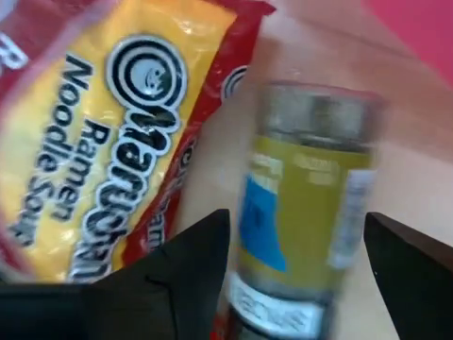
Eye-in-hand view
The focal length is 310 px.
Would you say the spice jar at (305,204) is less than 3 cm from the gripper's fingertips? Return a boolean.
true
